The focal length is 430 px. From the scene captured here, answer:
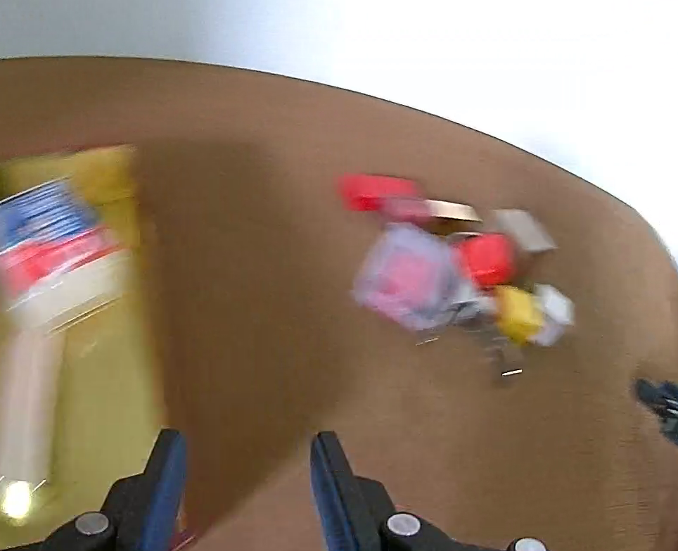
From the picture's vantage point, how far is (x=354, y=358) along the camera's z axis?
246mm

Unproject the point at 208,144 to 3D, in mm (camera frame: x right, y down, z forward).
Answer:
(-106, -113, 340)

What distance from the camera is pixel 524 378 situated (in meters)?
0.282

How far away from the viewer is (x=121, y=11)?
16.28 inches

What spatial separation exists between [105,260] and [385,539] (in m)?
0.181

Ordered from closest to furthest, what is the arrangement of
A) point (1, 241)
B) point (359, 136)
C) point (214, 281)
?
1. point (1, 241)
2. point (214, 281)
3. point (359, 136)

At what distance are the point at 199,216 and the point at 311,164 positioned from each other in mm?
120

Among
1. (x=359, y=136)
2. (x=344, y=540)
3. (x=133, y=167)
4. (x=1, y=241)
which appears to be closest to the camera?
(x=344, y=540)

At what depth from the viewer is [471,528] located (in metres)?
0.199

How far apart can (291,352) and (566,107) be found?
55.8 centimetres

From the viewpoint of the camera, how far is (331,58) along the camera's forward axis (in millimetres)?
493

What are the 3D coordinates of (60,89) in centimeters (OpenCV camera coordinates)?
(-27.9, -20.9, 35.3)

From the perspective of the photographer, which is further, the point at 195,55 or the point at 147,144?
the point at 195,55

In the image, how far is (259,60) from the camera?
48.8 cm

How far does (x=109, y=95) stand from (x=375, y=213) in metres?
0.286

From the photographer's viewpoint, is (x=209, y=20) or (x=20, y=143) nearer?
(x=20, y=143)

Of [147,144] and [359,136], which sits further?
[359,136]

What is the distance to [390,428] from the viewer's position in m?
0.224

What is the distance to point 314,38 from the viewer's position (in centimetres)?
47.4

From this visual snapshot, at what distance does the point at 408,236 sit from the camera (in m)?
0.291

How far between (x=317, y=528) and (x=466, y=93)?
1.771 ft

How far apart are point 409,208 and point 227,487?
230 millimetres

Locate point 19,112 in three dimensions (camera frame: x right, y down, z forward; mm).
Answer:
(-298, -173, 313)
